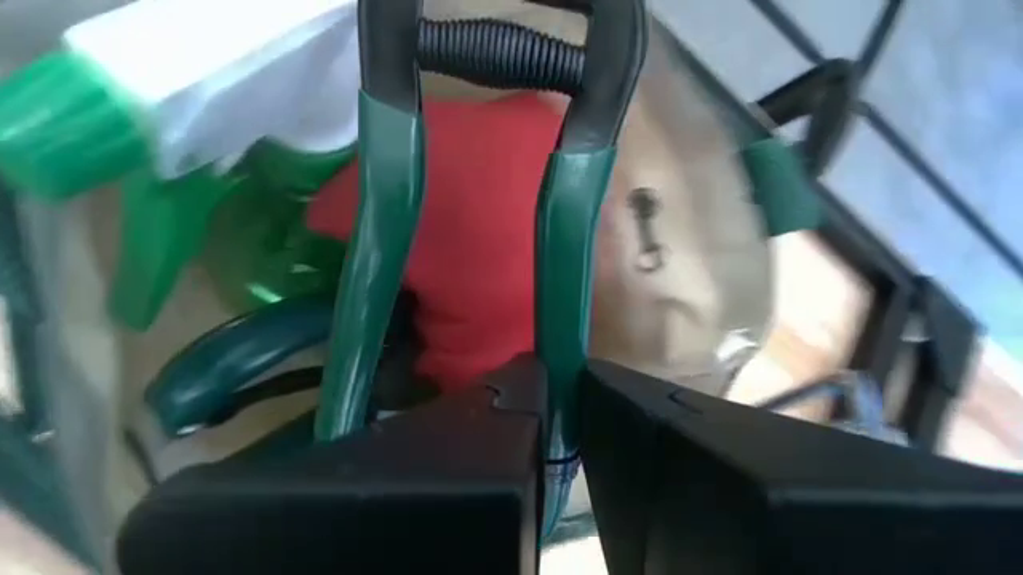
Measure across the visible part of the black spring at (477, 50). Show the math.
Actual size ≈ 2.6 cm
Edges: (419, 43), (582, 65)
Apparent size = sqrt((582 - 419)^2 + (65 - 43)^2) = 164 px
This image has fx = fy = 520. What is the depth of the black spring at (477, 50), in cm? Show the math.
Depth = focal length * actual size / apparent size = 520 * 2.6 / 164 = 8.2 cm
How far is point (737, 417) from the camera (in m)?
0.060
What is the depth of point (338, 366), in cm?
9.0
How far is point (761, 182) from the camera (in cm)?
14.1
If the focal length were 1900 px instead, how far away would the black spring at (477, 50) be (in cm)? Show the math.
Depth = focal length * actual size / apparent size = 1900 * 2.6 / 164 = 30.1 cm
